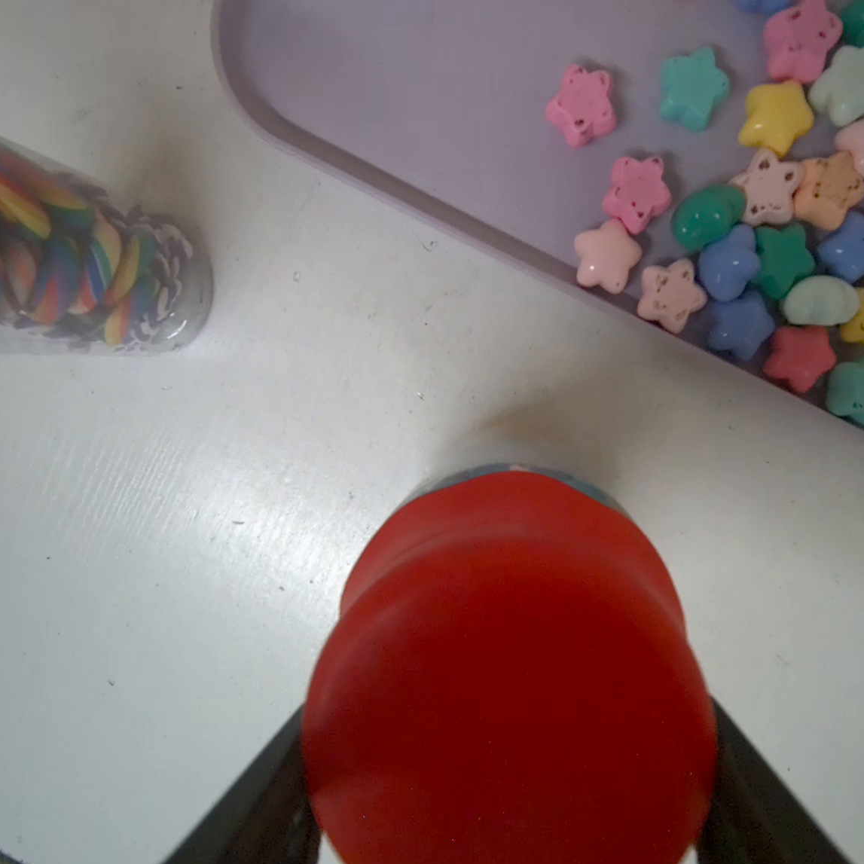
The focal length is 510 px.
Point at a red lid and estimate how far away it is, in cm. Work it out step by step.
Pixel: (512, 720)
Edges: (310, 688), (704, 688)
Span in the image = 704 − 310 = 394 px
True span ≈ 5.7 cm
Depth = focal length × true span ÷ span in the image = 510 × 5.7 ÷ 394 = 7.4 cm
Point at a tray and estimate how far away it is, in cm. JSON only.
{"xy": [407, 92], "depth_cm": 18.6}
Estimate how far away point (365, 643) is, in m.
0.071
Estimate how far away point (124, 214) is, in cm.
16.1
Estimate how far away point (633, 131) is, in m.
0.184
